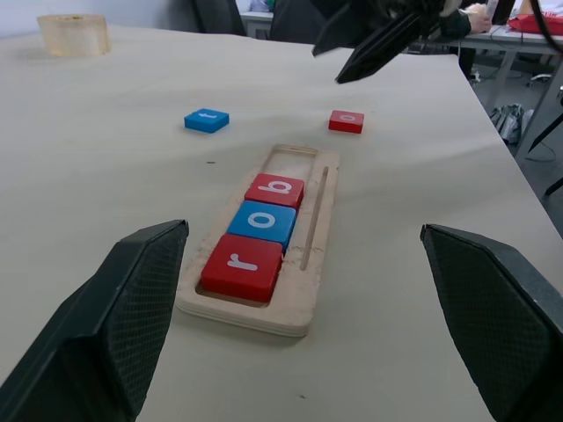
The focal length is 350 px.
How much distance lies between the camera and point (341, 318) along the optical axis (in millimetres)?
163

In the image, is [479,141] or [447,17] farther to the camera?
[479,141]

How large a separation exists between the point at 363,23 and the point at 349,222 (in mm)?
167

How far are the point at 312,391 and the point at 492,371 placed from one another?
0.260 ft

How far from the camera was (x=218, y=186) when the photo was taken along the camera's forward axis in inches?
10.01

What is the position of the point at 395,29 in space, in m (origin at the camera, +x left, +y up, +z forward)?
(-0.087, 0.141, 0.261)

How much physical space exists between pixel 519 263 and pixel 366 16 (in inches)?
10.26

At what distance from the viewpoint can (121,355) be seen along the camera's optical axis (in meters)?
0.063

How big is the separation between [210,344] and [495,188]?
25.2 cm

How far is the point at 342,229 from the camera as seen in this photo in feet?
0.732

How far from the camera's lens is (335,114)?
366mm

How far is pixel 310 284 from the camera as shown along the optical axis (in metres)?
0.167

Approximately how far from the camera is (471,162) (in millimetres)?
315

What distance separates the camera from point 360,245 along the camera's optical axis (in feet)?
0.687

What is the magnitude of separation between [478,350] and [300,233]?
0.132m

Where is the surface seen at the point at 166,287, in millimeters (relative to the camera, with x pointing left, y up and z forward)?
(28, -18, 84)

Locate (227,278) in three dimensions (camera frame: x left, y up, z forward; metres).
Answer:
(0.025, -0.030, 0.158)

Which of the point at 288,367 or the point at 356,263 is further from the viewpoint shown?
the point at 356,263

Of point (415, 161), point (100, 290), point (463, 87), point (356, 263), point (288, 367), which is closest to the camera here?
point (100, 290)

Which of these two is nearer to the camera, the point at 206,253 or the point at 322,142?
the point at 206,253

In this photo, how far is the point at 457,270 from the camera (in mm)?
83

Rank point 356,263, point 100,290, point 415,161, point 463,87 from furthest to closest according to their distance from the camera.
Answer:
point 463,87, point 415,161, point 356,263, point 100,290

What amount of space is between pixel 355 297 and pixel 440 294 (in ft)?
0.274
